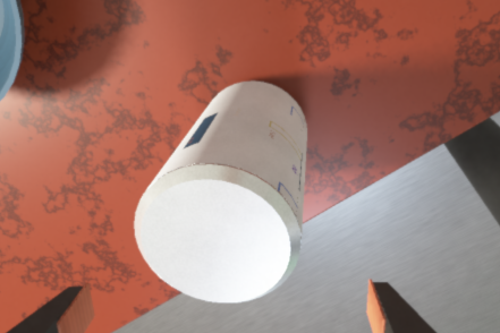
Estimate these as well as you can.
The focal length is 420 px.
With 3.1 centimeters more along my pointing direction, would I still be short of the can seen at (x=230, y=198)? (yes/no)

Yes

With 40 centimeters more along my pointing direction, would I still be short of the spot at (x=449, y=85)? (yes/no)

No

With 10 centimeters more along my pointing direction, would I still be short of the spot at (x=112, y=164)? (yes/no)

Yes

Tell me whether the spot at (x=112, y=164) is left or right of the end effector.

Left

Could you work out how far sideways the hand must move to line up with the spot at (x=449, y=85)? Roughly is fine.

11 centimeters right

